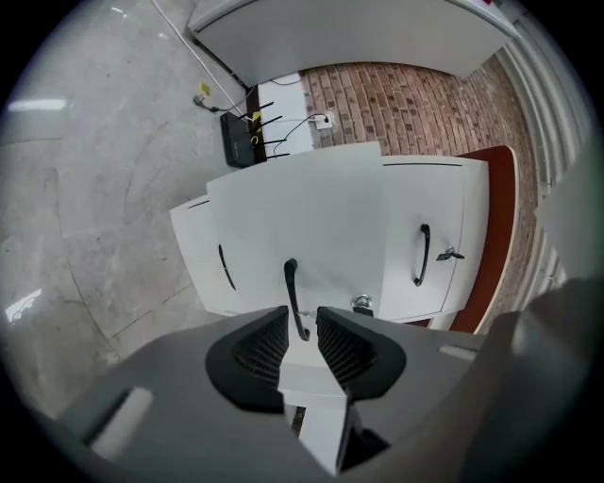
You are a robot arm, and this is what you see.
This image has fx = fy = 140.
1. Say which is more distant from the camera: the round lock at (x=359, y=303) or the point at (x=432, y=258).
the point at (x=432, y=258)
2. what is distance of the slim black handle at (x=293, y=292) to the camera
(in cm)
13.6cm
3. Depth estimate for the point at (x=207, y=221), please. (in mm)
285mm
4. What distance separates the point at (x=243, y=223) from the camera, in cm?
14.7cm
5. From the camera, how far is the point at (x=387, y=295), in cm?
24.1cm
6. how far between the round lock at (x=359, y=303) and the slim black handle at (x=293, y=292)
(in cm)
7.2cm
